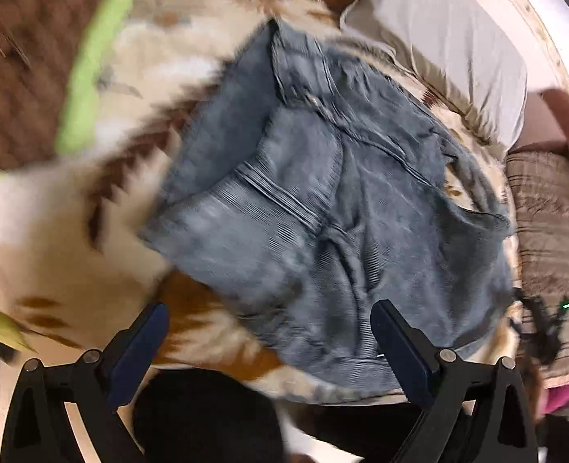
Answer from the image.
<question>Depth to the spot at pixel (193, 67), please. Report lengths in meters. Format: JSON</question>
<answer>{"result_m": 0.157}</answer>
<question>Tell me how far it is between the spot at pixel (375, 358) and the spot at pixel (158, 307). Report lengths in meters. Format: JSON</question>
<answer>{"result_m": 0.138}</answer>
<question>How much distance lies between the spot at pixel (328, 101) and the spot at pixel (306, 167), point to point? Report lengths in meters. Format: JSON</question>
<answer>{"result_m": 0.093}</answer>
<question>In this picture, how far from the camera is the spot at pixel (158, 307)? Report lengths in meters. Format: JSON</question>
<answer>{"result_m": 0.090}</answer>
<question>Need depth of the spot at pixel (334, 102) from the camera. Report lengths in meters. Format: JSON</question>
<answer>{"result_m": 0.217}</answer>
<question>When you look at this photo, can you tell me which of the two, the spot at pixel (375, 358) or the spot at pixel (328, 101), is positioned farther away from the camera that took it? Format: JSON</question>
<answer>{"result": "spot at pixel (328, 101)"}</answer>
